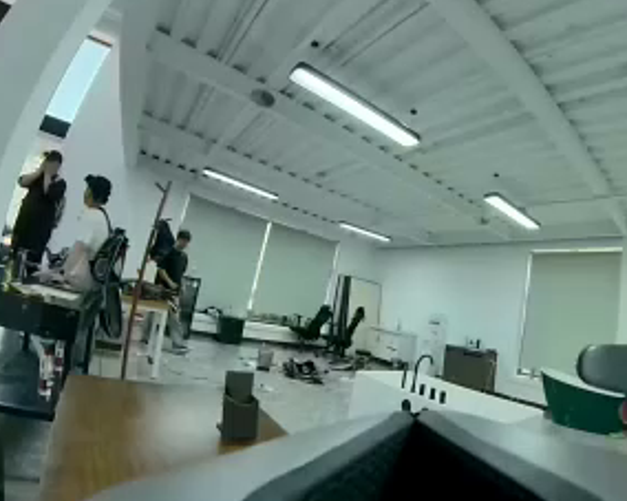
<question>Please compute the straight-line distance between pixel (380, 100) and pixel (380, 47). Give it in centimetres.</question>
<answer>61.8 cm</answer>
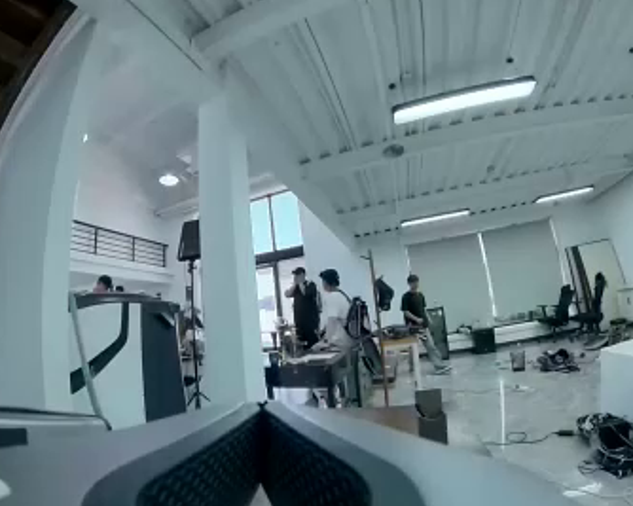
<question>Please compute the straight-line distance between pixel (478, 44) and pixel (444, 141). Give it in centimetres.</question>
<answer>102.9 cm</answer>
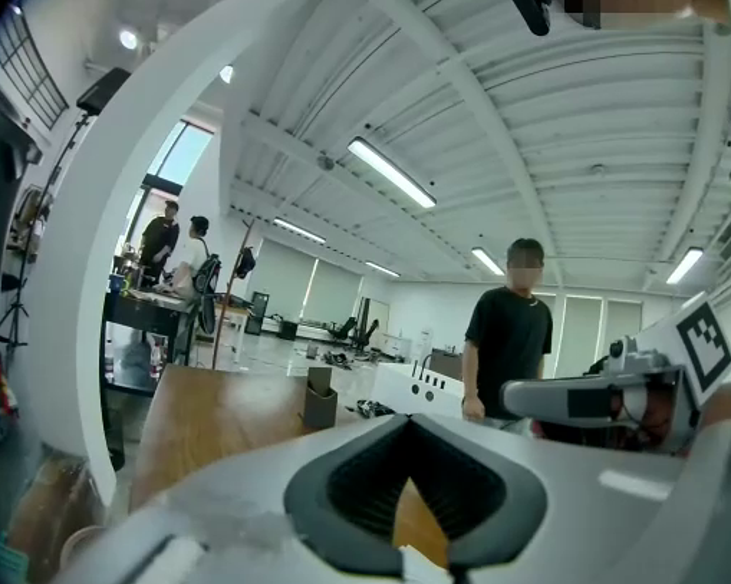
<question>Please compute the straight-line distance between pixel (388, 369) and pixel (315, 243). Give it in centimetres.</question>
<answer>338.1 cm</answer>
